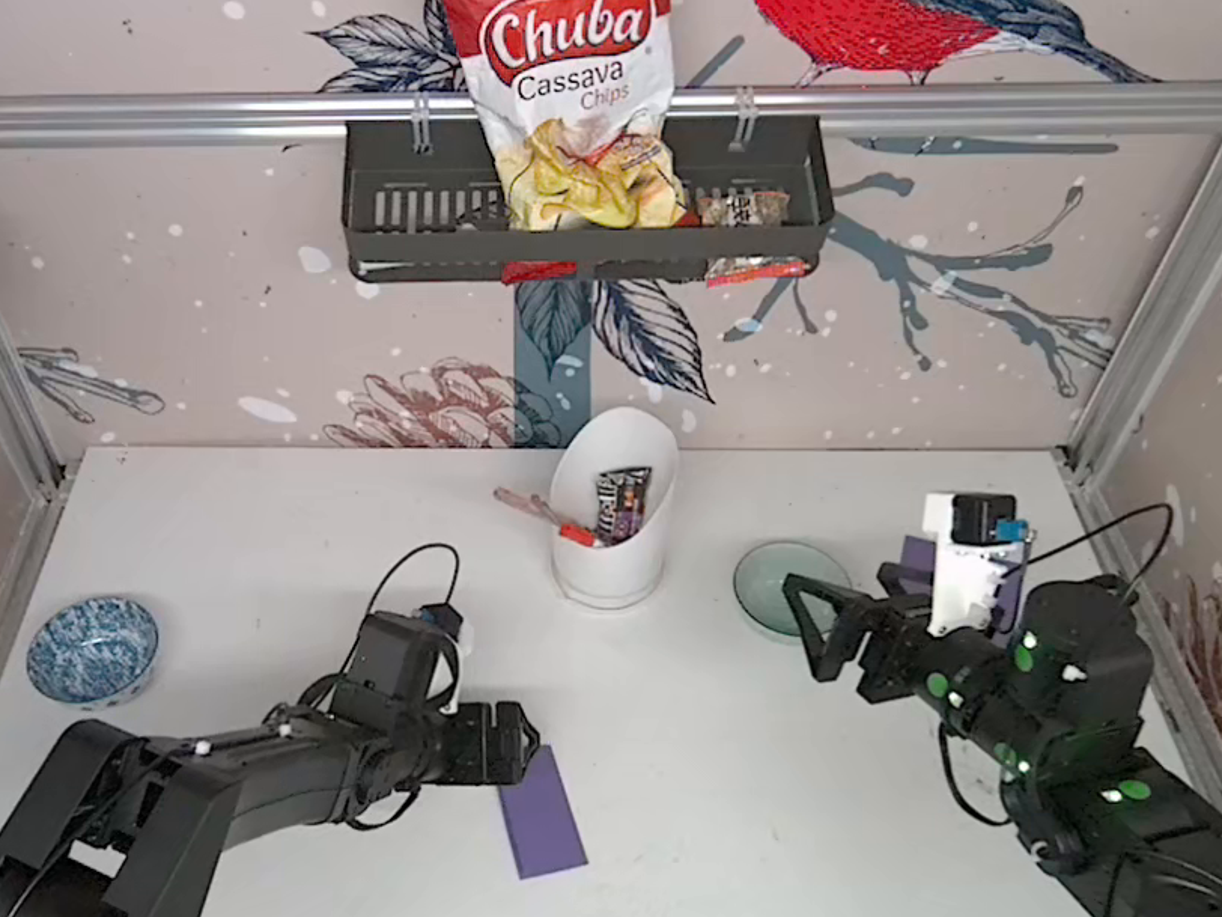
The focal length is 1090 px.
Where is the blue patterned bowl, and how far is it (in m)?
(97, 652), 1.066 m
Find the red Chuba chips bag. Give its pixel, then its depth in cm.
(566, 36), 81.5 cm
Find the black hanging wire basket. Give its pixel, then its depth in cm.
(422, 198), 96.1 cm
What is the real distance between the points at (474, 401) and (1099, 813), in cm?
80.8
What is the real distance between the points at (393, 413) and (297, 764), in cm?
66.4
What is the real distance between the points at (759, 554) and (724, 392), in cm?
24.3
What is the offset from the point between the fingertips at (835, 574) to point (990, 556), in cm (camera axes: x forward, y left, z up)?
-11.4, -6.3, 1.4
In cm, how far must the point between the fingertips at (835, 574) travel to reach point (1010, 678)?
17.8
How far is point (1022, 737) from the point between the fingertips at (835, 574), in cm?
18.9
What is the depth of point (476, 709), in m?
0.88
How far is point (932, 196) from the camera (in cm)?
106.2
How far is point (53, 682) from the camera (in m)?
1.02
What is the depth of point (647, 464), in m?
1.06
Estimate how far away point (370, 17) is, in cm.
92.7
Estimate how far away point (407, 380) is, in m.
1.22
